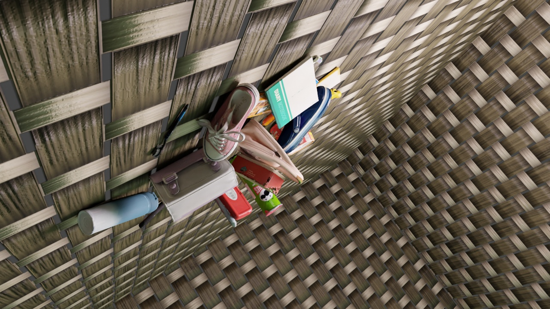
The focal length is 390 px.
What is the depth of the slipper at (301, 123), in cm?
124.8
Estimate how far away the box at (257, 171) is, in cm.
123.4
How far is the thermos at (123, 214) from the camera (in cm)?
104.8
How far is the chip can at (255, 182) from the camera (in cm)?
138.1
